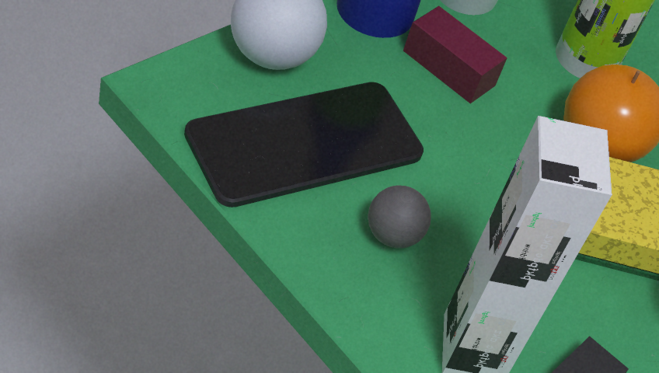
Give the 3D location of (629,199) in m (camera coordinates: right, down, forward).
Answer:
(0.198, 0.008, 0.831)

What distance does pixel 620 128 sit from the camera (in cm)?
84.7

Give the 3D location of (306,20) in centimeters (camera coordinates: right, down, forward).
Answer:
(-1.5, -11.1, 84.5)

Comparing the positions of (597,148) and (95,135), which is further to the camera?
(95,135)

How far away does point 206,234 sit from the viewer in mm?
1733

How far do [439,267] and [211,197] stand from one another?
0.152 m

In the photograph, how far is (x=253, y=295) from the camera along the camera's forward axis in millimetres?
1683

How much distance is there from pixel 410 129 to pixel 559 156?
9.73 inches

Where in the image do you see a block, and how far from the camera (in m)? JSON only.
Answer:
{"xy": [455, 54], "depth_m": 0.891}

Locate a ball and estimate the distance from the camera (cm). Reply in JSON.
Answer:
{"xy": [399, 217], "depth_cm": 77.8}

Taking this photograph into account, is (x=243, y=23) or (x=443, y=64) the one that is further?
(x=443, y=64)

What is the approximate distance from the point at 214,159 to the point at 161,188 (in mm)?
969

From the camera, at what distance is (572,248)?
651 millimetres

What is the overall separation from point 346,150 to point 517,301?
197mm

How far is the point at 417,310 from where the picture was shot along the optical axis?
2.555 feet

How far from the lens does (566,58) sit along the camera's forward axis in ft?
3.099

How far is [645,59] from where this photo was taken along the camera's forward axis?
975 millimetres

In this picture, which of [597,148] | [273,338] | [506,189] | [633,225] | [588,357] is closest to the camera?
[597,148]

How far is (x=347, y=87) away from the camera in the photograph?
0.880 metres
